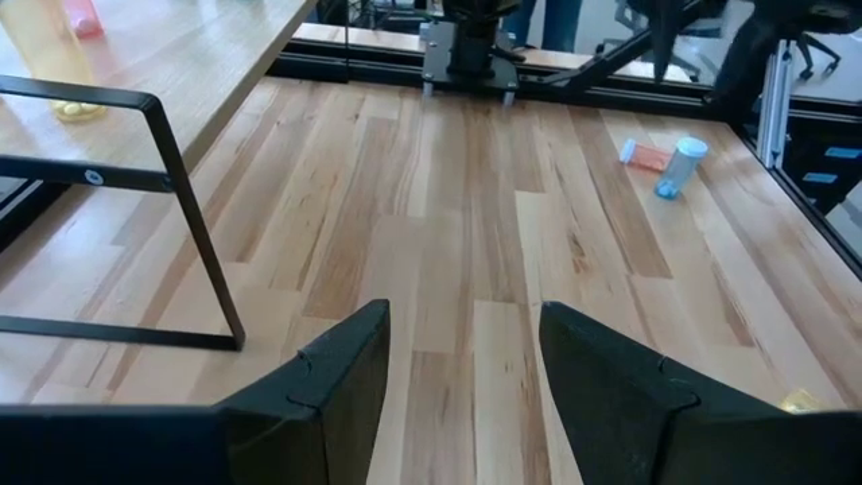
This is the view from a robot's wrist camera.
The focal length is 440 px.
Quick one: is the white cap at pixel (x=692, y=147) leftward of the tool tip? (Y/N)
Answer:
N
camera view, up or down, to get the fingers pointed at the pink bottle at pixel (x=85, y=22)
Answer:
up
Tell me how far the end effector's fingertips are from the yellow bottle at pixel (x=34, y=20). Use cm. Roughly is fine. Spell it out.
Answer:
twenty-two centimetres
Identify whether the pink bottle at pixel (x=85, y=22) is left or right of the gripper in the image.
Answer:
left
